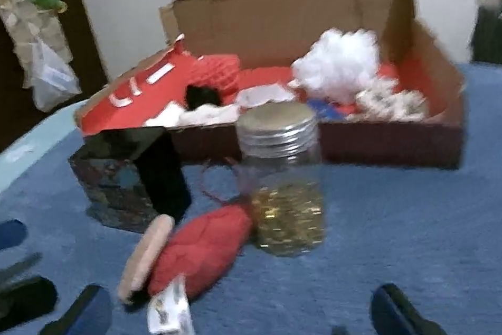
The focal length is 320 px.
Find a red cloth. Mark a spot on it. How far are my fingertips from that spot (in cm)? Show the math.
Where the fingertips would meet: at (242, 284), depth: about 12.9 cm
Red cloth: at (202, 249), depth: about 15.9 cm
Ahead = object depth - fingertip depth = 15.9 - 12.9 = 3.0 cm
Right of the fingertips: about -2.0 cm
Down from the fingertips: about -1.0 cm
Straight-line distance = sqrt(ahead^2 + right^2 + down^2) = sqrt(3.0^2 + (-2.0)^2 + (-1.0)^2) = 3.7 cm
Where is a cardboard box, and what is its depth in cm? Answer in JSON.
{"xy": [270, 22], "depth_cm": 41.9}
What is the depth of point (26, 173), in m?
0.383
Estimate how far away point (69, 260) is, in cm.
21.8
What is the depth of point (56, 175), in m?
0.343
